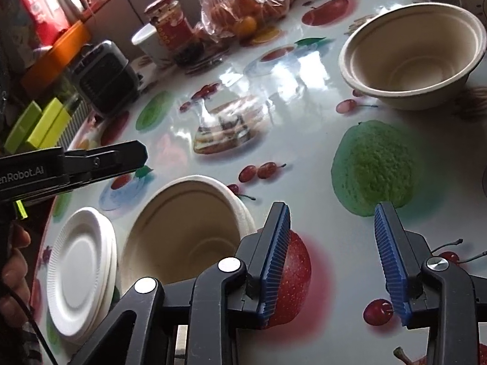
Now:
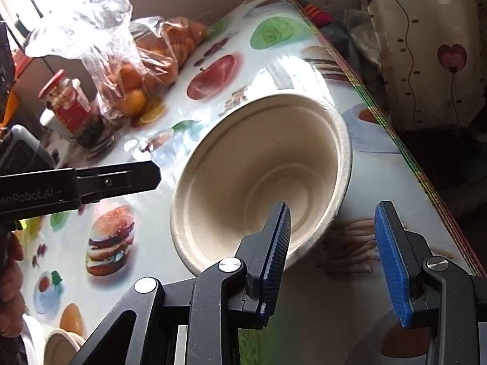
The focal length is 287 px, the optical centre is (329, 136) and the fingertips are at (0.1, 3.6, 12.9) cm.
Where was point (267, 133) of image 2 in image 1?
[410, 32]
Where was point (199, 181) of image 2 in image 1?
[358, 54]
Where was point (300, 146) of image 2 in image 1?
[435, 43]
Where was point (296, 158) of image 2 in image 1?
[430, 52]
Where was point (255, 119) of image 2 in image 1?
[402, 21]
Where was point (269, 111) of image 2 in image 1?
[414, 16]
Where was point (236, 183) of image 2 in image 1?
[382, 64]
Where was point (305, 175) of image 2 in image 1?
[437, 61]
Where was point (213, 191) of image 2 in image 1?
[366, 66]
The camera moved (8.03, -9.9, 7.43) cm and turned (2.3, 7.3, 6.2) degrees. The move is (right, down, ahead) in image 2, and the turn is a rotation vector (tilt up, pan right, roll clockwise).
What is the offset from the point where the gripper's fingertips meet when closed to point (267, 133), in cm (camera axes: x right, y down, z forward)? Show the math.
Match in image 1: (410, 32)
Lens distortion: too large to triangulate
Estimated depth ≈ 20.5 cm
Right of the camera = (x − centre x) × depth / focal length = (267 − 329) × 20.5 / 287 = -4.4 cm
Down from the camera = (y − centre y) × depth / focal length = (133 − 136) × 20.5 / 287 = -0.2 cm
From the fingertips = (right, down, depth) − fingertips = (-4.4, -0.2, 20.5) − (0.1, 3.6, 12.9) = (-4.5, -3.8, 7.6) cm
Between the fingers? no
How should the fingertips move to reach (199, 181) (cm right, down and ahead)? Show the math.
Match in image 1: (358, 54)
Lens distortion: too large to triangulate
Estimated depth ≈ 19.1 cm
Right of the camera ≈ -9.4 cm
Down from the camera ≈ 3.3 cm
From the fingertips = (right, down, depth) − fingertips = (-9.4, 3.3, 19.1) − (0.1, 3.6, 12.9) = (-9.5, -0.3, 6.2) cm
Between the fingers? no
